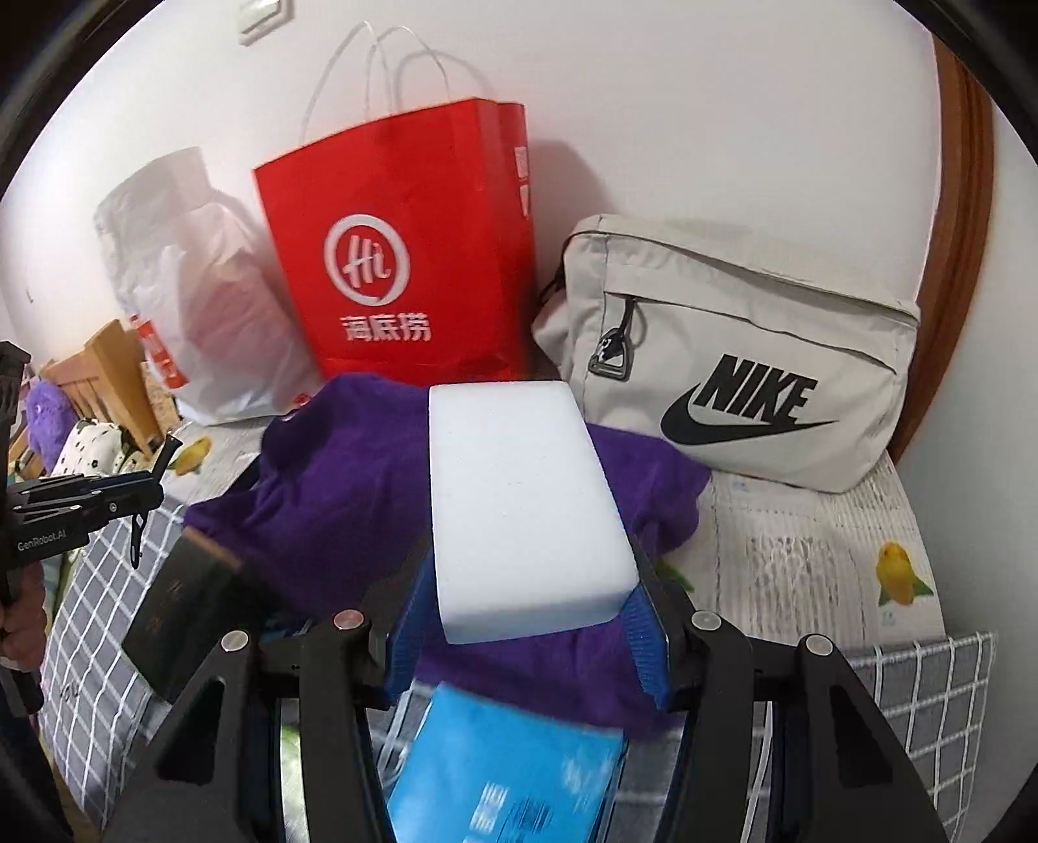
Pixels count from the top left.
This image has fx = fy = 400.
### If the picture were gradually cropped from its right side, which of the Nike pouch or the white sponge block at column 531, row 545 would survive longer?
The white sponge block.

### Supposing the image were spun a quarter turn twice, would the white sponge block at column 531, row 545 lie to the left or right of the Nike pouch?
Right.

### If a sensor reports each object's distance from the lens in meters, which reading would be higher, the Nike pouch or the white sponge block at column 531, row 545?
The Nike pouch.

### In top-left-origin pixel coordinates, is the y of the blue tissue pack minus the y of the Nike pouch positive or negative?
Positive.

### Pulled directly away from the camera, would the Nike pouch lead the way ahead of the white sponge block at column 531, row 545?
Yes.

